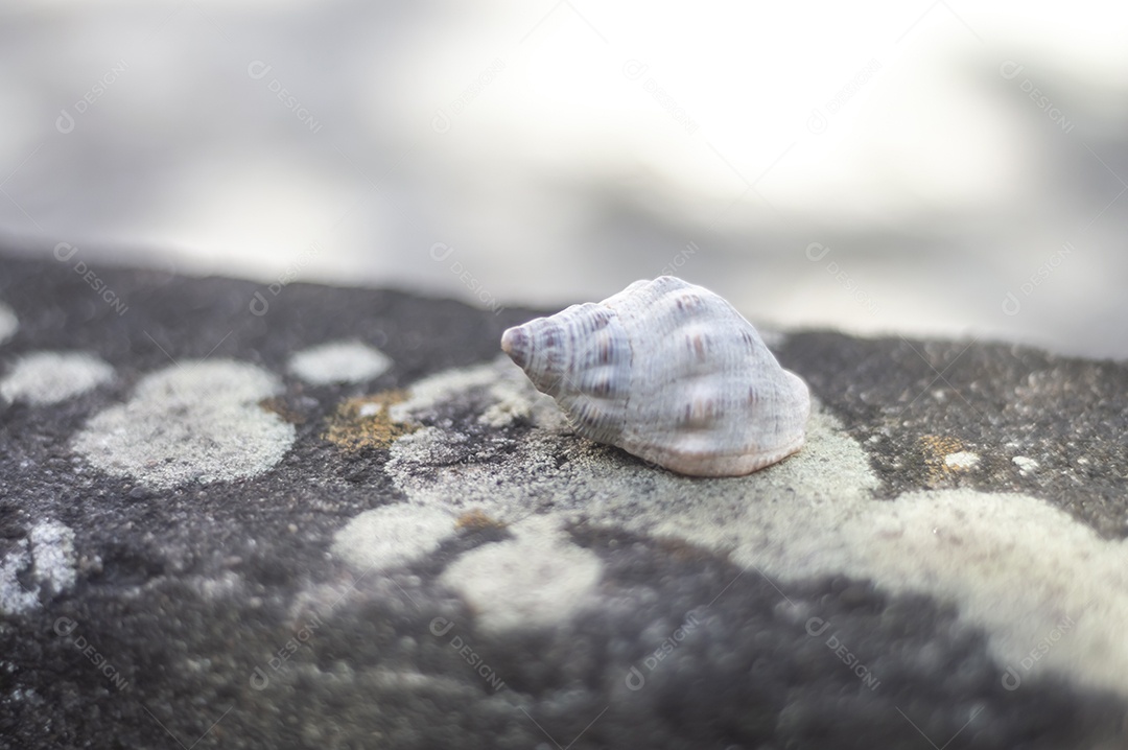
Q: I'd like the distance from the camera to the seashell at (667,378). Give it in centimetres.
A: about 15.0 centimetres
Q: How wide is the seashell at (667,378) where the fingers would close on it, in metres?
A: about 0.019 metres
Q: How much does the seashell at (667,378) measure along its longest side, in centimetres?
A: about 3.3 centimetres
